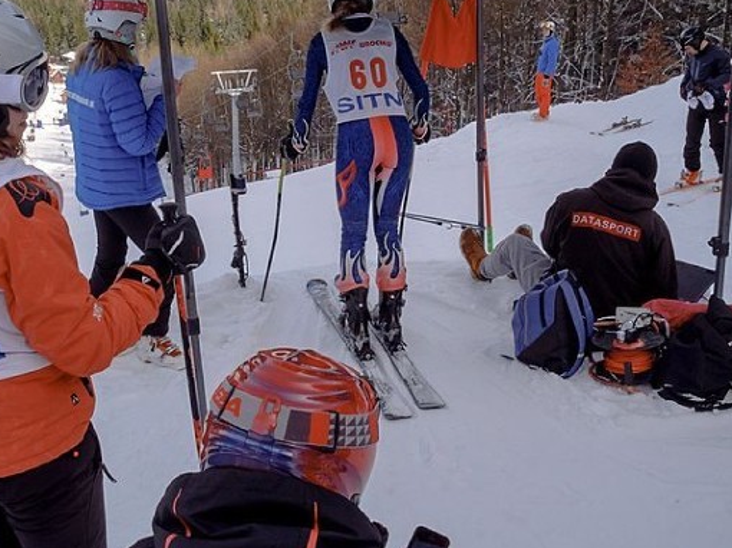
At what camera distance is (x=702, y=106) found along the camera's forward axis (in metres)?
9.21

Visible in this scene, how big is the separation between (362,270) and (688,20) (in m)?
27.2

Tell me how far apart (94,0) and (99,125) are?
24.9 inches

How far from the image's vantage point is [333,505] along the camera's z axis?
1.15 m

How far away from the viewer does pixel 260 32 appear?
2625 inches

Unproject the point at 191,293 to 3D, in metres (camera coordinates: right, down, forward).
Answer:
(-0.77, 0.09, 3.19)

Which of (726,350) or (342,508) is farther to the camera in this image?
(726,350)

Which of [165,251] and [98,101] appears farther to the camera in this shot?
[98,101]

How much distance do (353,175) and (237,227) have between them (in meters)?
1.33

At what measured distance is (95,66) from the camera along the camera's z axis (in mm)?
3690

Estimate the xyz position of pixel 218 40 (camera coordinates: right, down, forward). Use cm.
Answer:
(-1359, -2149, 6720)

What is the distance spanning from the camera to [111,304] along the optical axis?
1.72 metres

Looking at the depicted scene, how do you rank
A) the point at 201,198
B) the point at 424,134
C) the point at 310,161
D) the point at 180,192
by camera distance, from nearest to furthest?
the point at 180,192, the point at 424,134, the point at 201,198, the point at 310,161

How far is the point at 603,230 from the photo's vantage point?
13.9 feet

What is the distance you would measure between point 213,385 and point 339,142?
1.55m

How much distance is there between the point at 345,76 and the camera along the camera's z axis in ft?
13.5

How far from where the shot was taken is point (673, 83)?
49.2ft

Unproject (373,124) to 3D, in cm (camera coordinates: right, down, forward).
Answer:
(3, -84, 417)

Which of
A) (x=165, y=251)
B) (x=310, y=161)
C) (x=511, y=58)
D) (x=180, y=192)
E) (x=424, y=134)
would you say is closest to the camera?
(x=165, y=251)

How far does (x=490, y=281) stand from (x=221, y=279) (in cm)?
203

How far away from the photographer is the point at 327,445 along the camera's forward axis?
122cm

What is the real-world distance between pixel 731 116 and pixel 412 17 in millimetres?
31078

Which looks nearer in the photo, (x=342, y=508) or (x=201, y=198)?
(x=342, y=508)
